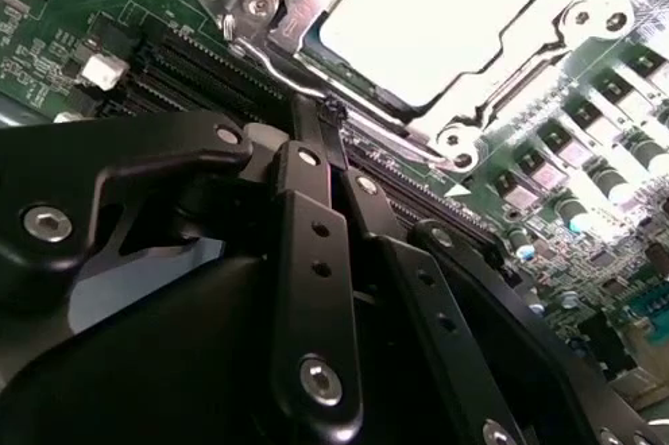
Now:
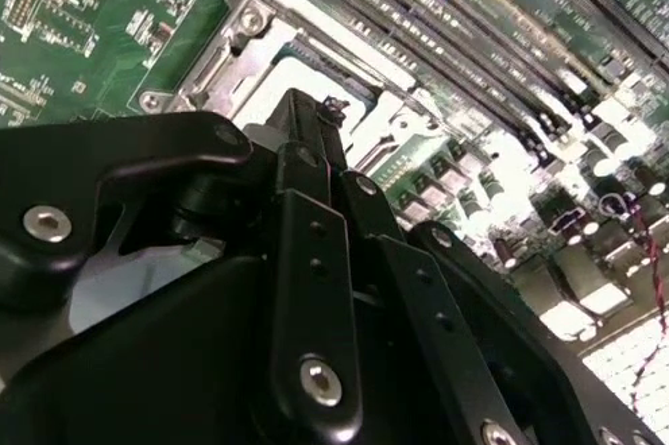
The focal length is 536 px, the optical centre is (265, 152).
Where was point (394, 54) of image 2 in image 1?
out of view
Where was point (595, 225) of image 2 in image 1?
out of view
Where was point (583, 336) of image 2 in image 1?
out of view
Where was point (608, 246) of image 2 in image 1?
out of view
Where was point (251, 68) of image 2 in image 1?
out of view
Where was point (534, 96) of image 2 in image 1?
out of view
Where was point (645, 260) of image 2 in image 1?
out of view
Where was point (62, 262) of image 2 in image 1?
on the gripper
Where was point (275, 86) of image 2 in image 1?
out of view
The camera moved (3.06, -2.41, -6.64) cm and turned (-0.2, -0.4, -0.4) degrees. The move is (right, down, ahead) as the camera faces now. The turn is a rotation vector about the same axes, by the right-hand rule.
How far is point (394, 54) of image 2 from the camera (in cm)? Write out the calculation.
Same point in image 1: out of view, so can't triangulate
Depth by eye ≈ 19.1 cm
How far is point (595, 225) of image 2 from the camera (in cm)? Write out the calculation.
Same point in image 1: out of view, so can't triangulate
Depth by eye ≈ 22.1 cm
